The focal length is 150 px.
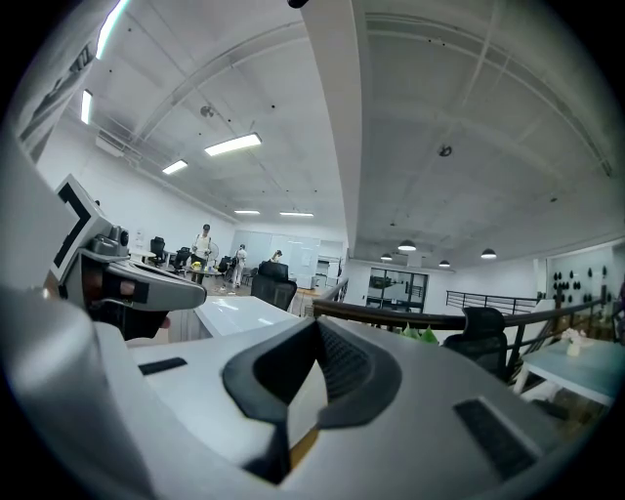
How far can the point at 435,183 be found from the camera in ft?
8.47

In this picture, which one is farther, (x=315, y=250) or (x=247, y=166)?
(x=315, y=250)

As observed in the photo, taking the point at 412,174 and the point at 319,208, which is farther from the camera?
the point at 319,208

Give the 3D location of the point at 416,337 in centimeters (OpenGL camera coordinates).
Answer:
(24.9, -23.5, -29.1)

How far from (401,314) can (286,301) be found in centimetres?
106.7

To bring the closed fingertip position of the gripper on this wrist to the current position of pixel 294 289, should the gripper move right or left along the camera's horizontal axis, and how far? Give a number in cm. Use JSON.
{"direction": "left", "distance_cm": 21.7}

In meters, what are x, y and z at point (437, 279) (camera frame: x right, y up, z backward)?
(4.720, -1.414, -4.781)

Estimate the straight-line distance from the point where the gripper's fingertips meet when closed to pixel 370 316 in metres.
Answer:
0.62

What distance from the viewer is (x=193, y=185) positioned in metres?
4.12

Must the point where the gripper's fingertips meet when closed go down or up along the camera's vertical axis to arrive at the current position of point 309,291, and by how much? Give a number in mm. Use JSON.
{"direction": "down", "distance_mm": 756}

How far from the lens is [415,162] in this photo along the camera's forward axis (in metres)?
2.29

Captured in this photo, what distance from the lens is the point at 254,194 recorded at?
16.815 ft

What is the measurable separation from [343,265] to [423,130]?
4243mm

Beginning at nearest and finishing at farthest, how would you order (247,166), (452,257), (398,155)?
(398,155) → (247,166) → (452,257)

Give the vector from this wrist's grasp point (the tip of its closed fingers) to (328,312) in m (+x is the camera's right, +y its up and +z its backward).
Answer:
(0.064, -0.292, -0.587)

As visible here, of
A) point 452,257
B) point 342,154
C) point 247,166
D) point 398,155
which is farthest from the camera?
point 452,257

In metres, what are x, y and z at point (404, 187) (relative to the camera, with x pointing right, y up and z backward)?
(2.031, 1.322, -3.001)

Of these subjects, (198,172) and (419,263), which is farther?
(419,263)

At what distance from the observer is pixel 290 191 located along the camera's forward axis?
4662 mm

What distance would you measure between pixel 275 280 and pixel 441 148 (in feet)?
8.28

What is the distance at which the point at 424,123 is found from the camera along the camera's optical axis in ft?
5.03

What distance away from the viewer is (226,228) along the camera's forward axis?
579.6cm

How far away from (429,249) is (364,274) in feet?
9.32

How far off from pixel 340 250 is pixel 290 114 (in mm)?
4365

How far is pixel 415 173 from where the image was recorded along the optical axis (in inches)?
100.12

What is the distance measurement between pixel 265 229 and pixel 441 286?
7477 mm

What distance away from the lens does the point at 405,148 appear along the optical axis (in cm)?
210.3
